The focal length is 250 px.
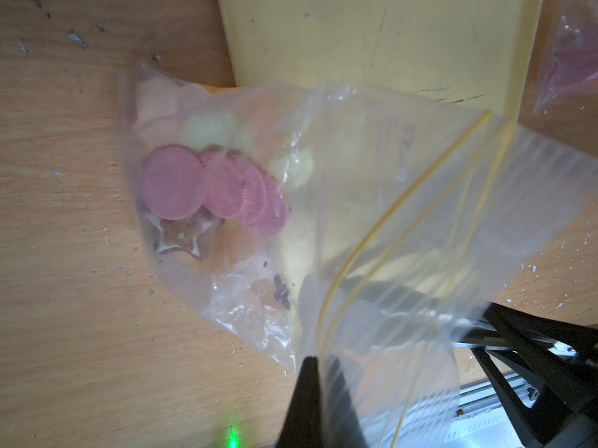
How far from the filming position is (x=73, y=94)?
15.0 cm

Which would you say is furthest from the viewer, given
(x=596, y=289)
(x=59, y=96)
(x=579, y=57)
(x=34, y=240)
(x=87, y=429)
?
(x=596, y=289)

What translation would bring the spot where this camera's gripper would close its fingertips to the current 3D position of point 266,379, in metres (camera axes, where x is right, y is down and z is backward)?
(-0.041, 0.108, -0.181)

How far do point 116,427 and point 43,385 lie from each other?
77mm

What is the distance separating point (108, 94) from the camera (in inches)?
6.01

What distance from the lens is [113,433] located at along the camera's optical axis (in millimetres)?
254

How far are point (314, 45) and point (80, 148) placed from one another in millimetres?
155

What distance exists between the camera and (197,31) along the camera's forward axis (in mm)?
149

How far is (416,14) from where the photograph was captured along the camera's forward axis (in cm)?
16.8

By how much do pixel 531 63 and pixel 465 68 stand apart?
0.224 ft

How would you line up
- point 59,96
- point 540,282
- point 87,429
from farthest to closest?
1. point 540,282
2. point 87,429
3. point 59,96

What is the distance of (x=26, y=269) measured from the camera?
0.591 ft

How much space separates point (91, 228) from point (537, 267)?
0.479 metres

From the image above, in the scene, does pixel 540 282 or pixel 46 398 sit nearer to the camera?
pixel 46 398

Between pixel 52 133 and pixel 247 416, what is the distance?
30.2cm

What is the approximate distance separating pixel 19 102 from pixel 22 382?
20.0 cm

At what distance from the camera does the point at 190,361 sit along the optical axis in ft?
0.793

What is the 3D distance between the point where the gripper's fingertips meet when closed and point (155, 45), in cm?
17.8

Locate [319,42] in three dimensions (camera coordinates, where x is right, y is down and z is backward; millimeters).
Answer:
(14, -110, -163)

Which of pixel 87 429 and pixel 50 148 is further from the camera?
pixel 87 429

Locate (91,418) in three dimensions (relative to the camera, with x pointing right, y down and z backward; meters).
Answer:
(-0.188, 0.166, -0.240)

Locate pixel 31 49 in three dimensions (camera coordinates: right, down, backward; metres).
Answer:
(-0.136, -0.084, -0.140)

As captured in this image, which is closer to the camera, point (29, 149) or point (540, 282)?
point (29, 149)

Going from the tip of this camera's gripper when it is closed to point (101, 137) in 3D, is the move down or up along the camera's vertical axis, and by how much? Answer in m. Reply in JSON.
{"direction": "up", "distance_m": 0.100}

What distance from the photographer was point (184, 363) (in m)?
0.241

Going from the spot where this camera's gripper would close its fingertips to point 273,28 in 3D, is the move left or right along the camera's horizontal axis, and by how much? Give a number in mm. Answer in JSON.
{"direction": "left", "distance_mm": 22}

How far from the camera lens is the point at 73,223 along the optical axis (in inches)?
6.90
